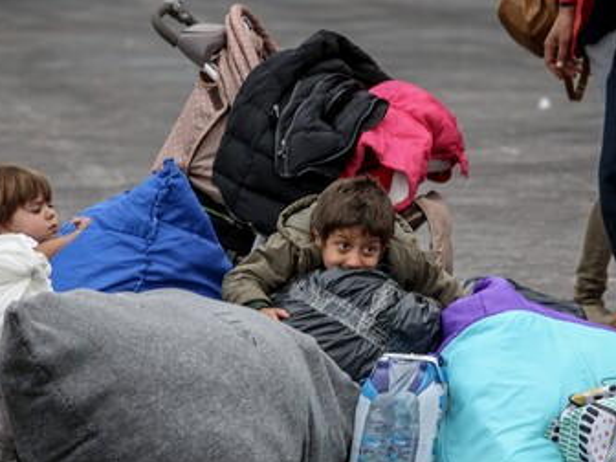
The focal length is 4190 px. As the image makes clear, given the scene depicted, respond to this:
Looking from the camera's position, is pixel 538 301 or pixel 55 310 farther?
pixel 538 301

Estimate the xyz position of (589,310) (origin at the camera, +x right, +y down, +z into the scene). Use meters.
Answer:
(1.02, 0.29, 15.25)

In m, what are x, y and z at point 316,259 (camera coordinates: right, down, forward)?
(0.02, 0.08, 11.90)

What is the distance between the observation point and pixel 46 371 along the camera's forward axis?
960 cm

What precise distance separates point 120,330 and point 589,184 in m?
11.4

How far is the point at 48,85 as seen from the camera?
27.8m

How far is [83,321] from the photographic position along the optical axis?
9752mm

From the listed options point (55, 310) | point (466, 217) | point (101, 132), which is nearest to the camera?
point (55, 310)

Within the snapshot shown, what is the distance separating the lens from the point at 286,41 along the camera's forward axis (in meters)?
31.0

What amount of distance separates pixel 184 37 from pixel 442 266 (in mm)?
1524

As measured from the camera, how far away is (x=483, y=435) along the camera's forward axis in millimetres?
10939

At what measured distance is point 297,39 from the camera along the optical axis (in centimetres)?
3125

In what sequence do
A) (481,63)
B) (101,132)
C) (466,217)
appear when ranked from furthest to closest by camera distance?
(481,63) → (101,132) → (466,217)

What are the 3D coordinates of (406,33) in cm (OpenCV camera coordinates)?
(75, -151, 3210)

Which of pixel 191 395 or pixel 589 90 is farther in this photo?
pixel 589 90

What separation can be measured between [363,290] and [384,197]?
0.33m

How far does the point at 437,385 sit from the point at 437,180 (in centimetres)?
255

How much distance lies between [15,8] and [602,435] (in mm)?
25884

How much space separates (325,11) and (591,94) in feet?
27.6

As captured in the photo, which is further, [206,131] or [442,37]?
[442,37]

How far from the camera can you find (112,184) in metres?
20.9

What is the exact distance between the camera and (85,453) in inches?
385

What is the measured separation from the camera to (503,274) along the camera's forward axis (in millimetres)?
17245
